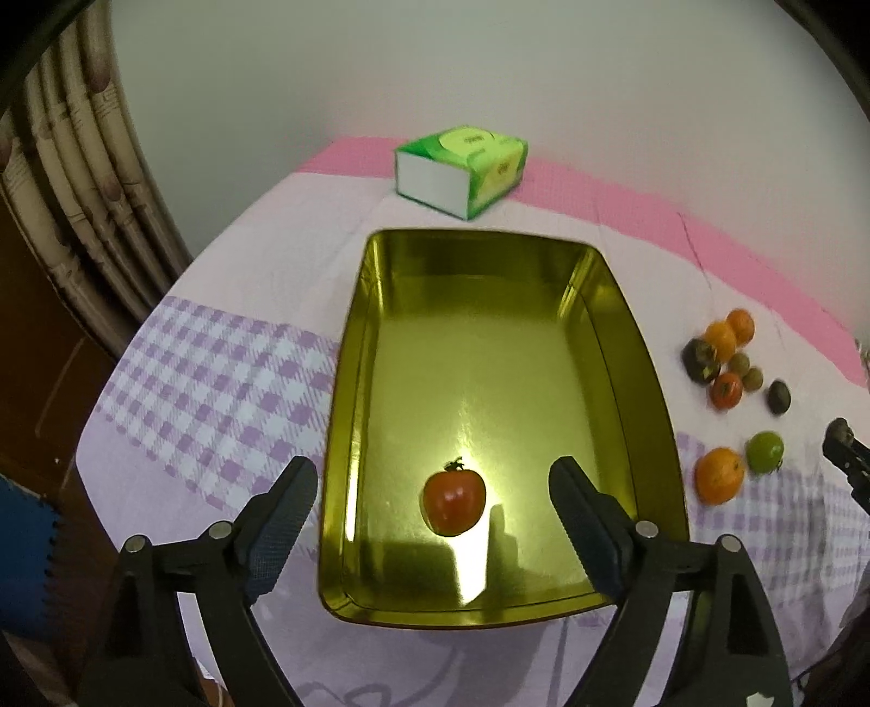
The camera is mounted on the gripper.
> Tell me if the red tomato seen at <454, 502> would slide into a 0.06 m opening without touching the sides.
Yes
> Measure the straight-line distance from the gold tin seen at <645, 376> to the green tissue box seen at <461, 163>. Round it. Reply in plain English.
As the crow flies, the gold tin seen at <645, 376> to the green tissue box seen at <461, 163> is 0.24 m.
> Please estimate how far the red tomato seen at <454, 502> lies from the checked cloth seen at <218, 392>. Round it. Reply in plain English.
Measured point to point, the red tomato seen at <454, 502> and the checked cloth seen at <218, 392> are 0.18 m apart.
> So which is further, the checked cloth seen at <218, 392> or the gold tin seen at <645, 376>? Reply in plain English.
Between the checked cloth seen at <218, 392> and the gold tin seen at <645, 376>, the object deeper in the scene is the checked cloth.
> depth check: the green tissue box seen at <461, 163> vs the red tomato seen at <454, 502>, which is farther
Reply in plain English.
Comparing how far the green tissue box seen at <461, 163> and the red tomato seen at <454, 502> are from the camera, the farther is the green tissue box.
